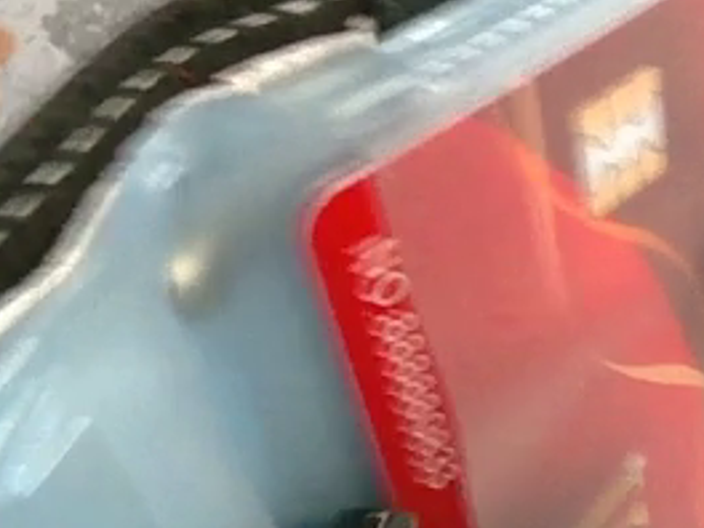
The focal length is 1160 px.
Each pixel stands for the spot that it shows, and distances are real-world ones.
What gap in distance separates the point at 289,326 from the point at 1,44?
1.845 feet

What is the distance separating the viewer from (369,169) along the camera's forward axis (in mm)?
72

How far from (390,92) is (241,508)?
0.029 metres

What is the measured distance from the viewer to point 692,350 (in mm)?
103

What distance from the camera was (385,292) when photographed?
0.078 meters

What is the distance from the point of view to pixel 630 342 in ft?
0.317

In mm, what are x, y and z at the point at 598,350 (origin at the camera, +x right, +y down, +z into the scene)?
(20, 7, 94)

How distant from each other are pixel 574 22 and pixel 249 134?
0.078ft

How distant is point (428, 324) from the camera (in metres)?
0.081

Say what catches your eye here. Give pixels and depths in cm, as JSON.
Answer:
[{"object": "protruding credit card", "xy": [580, 321], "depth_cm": 9.1}]

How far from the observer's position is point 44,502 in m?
0.068

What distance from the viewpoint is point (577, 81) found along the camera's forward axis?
0.079m

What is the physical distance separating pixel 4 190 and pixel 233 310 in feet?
0.051

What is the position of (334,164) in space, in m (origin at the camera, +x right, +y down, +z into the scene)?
(-0.001, -0.006, 0.073)

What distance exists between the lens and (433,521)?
0.303 feet
